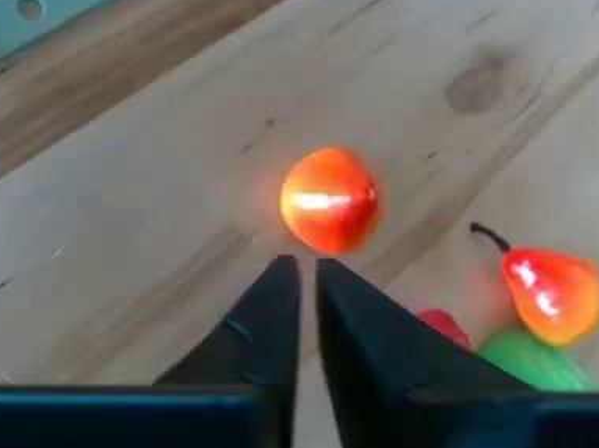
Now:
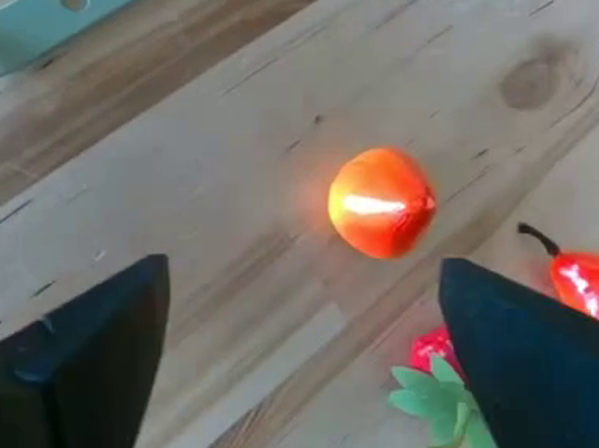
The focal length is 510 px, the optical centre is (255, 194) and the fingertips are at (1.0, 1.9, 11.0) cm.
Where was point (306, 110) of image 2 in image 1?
[259, 114]
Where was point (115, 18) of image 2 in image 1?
[71, 26]
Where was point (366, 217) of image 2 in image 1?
[314, 212]
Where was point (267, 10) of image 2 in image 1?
[218, 20]
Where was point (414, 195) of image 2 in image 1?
[358, 188]
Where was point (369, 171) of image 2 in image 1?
[316, 168]
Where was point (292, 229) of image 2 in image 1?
[247, 228]
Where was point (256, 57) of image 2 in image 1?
[209, 63]
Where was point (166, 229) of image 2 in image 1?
[122, 229]
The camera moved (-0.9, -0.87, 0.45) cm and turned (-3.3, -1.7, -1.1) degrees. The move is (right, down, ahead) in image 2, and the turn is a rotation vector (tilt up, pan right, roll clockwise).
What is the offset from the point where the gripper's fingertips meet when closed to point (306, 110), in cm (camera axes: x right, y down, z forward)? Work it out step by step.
Same point in image 1: (259, 114)
Lens distortion: small
Corrected for the turn = (259, 114) rotated by (3.3, 1.7, 1.1) degrees = (276, 84)
Disparity in x = 276 − 306 = -30 px
Pixels from centre = 276 − 255 = 21 px
Depth = (focal length × move right − pixels from centre × move ahead) ÷ disparity = (510 × (-0.9) − 21 × 0.45) ÷ (-30) = (-459 − 9.45) ÷ (-30) = -468.45 ÷ (-30) = 15.6 cm
Right of the camera = (x − centre x) × depth ÷ focal length = (306 − 255) × 15.6 ÷ 510 = 1.6 cm
Down from the camera = (y − centre y) × depth ÷ focal length = (110 − 194) × 15.6 ÷ 510 = -2.6 cm
Offset = (right, down, depth) − fingertips = (1.6, -2.6, 15.6) − (1.0, 1.9, 11.0) = (0.6, -4.5, 4.6) cm
Would closing now pinch that exact spot? no
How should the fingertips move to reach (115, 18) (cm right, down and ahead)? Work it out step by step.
Same point in image 1: (71, 26)
Lens distortion: small
Corrected for the turn = (71, 26) rotated by (3.3, 1.7, 1.1) degrees = (88, -9)
Disparity in x = 88 − 115 = -27 px
Pixels from centre = 88 − 255 = -167 px
Depth = (focal length × move right − pixels from centre × move ahead) ÷ disparity = (510 × (-0.9) − (-167) × 0.45) ÷ (-27) = (-459 − (-75.15)) ÷ (-27) = -383.85 ÷ (-27) = 14.2 cm
Right of the camera = (x − centre x) × depth ÷ focal length = (115 − 255) × 14.2 ÷ 510 = -3.9 cm
Down from the camera = (y − centre y) × depth ÷ focal length = (18 − 194) × 14.2 ÷ 510 = -4.9 cm
Offset = (right, down, depth) − fingertips = (-3.9, -4.9, 14.2) − (1.0, 1.9, 11.0) = (-4.9, -6.8, 3.2) cm
Would closing now pinch that exact spot? no
